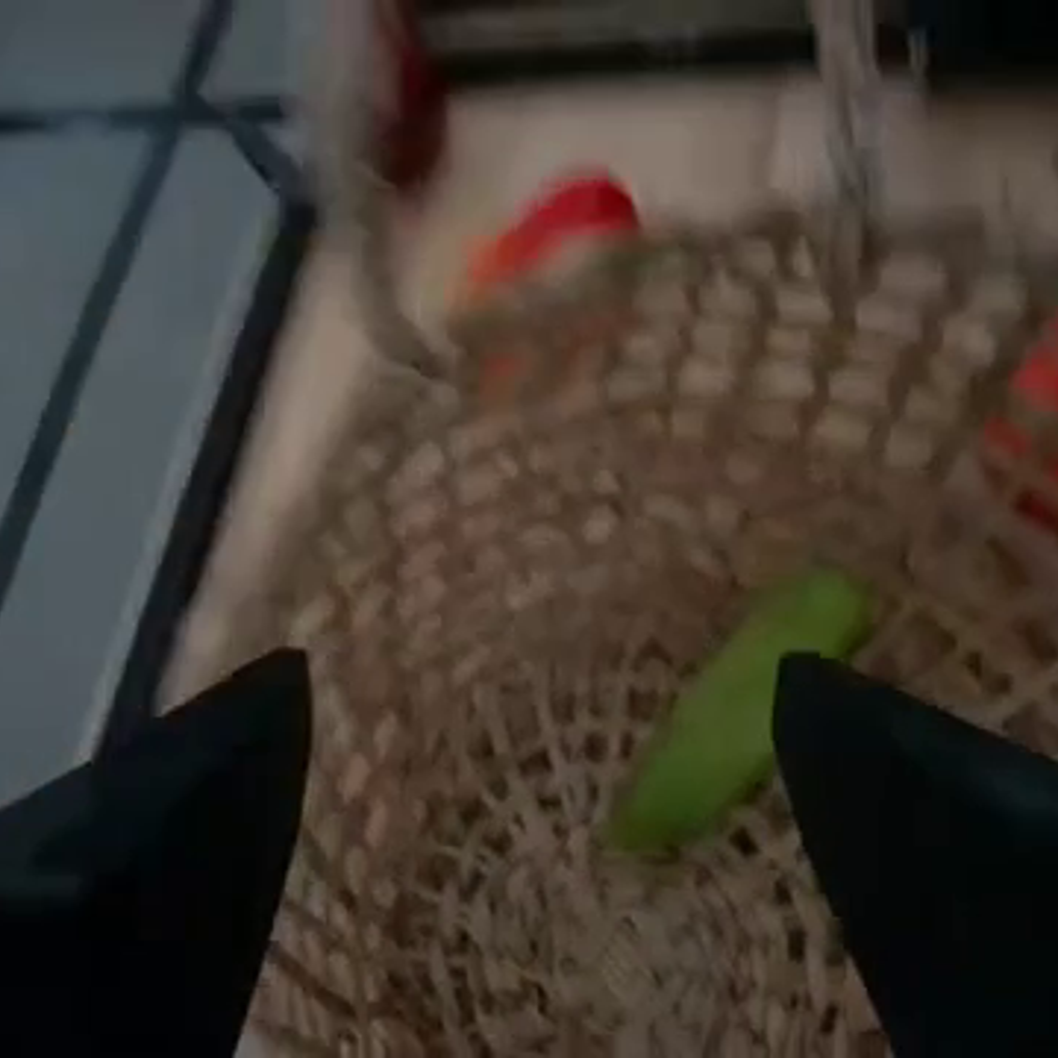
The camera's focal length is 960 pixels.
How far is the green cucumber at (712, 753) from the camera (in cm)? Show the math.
True size: about 12.6 cm
Endpoints: (645, 853), (836, 571)
Size in pixels = sqrt((836 - 645)^2 + (853 - 571)^2) = 341 px
Depth = focal length * true size / size in pixels = 960 * 12.6 / 341 = 35.5 cm
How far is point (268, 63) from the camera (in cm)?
173.9
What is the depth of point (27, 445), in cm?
162.4
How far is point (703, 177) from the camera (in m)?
0.482
